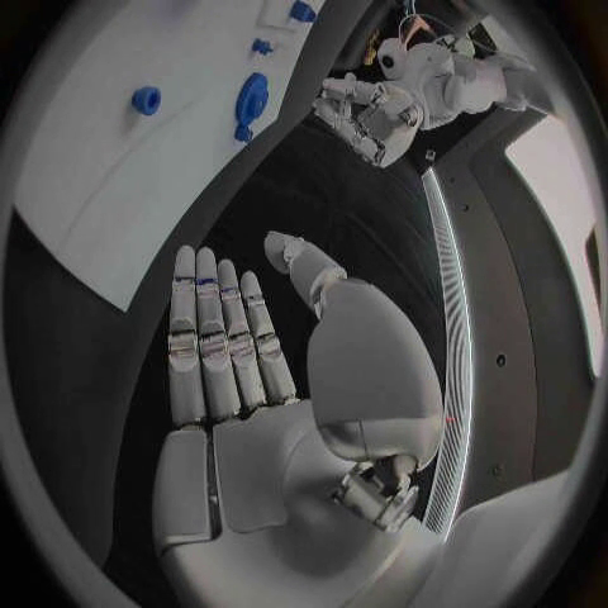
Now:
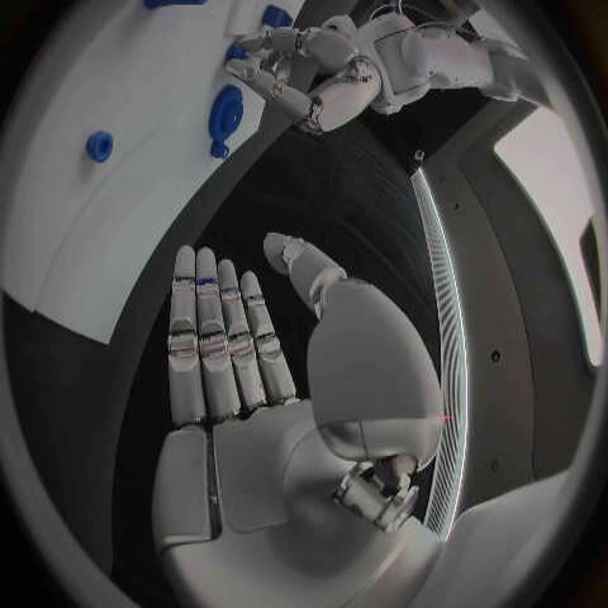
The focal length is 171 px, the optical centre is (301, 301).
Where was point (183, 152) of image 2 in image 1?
[210, 131]
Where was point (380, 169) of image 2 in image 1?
[391, 167]
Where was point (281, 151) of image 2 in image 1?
[293, 144]
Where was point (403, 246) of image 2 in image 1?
[412, 245]
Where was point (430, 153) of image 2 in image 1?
[441, 154]
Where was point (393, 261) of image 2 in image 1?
[402, 259]
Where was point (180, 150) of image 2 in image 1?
[208, 128]
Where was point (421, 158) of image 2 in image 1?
[432, 158]
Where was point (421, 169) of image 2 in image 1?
[431, 168]
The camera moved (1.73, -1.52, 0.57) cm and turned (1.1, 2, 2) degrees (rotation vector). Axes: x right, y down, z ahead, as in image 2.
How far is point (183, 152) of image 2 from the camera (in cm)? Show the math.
Same point in image 1: (210, 131)
Lens distortion: too large to triangulate
Depth ≈ 12.9 cm
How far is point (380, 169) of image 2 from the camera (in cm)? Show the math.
Same point in image 1: (391, 167)
Lens distortion: too large to triangulate
Depth ≈ 156.9 cm
